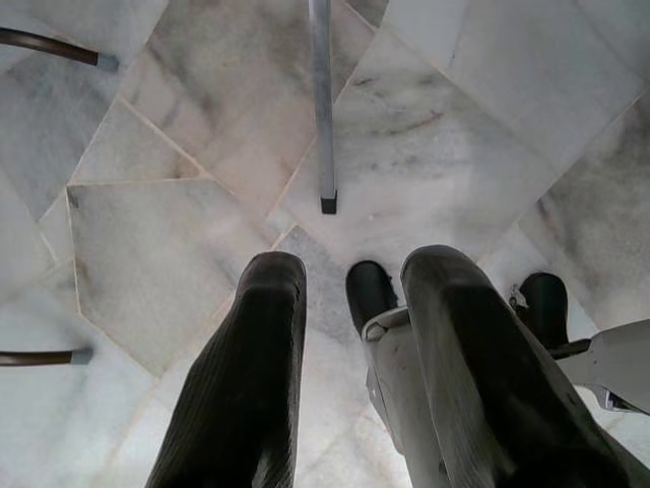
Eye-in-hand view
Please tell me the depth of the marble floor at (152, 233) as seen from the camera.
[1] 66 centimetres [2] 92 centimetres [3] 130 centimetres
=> [1]
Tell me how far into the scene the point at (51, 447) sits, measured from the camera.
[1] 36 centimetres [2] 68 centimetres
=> [2]
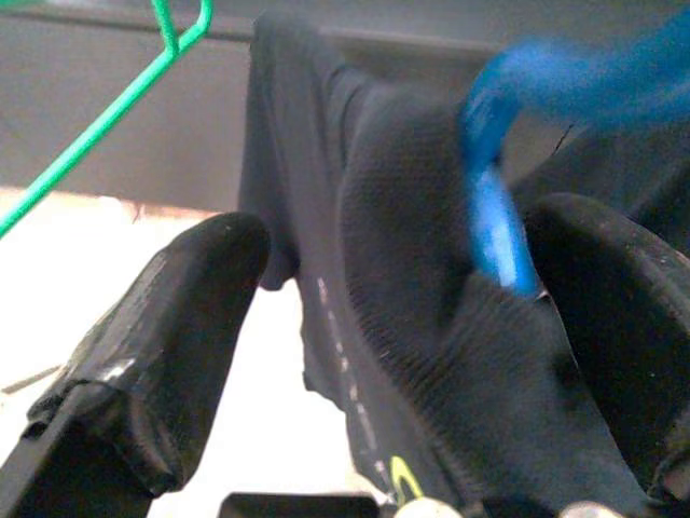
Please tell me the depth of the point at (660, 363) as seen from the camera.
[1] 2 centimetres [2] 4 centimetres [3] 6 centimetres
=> [3]
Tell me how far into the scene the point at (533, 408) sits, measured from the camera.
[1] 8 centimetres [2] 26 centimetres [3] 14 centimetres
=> [1]
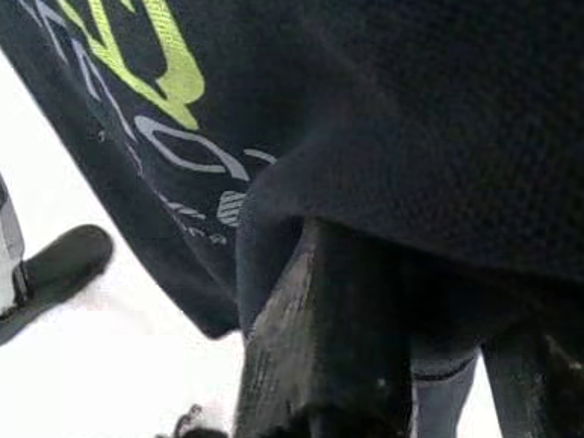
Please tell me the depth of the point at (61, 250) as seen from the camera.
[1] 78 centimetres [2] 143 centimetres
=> [1]
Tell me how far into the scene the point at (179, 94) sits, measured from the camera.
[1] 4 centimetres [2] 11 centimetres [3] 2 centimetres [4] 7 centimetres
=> [2]
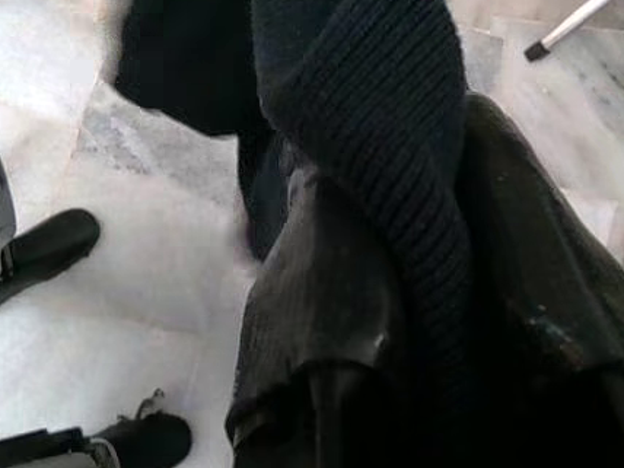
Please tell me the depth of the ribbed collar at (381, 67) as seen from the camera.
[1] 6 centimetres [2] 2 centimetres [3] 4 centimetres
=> [1]
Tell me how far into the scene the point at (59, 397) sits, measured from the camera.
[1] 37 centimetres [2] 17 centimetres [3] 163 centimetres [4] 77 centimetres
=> [4]
